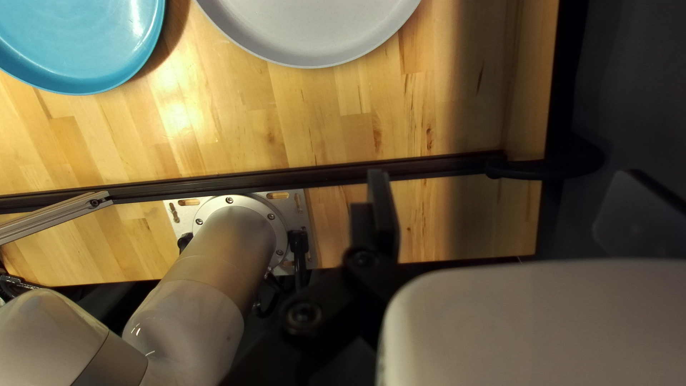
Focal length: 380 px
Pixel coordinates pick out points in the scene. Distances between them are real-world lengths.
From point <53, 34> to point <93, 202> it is 0.192 m.
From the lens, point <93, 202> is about 0.468 m away.
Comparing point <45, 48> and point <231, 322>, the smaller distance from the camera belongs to point <231, 322>.
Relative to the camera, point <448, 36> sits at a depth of 0.384 m.
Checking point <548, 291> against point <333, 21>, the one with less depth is point <548, 291>.
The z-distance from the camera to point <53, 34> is 0.410 m.
